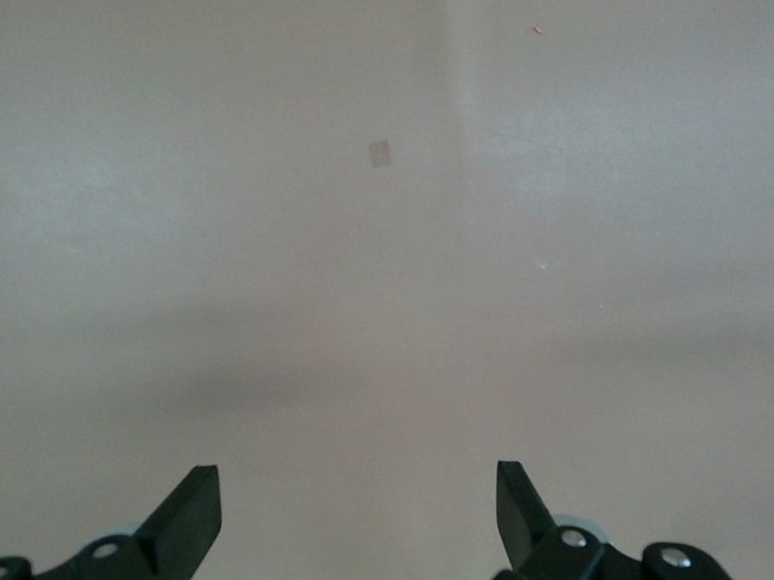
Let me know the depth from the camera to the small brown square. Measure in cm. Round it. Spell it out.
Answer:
fifty-six centimetres
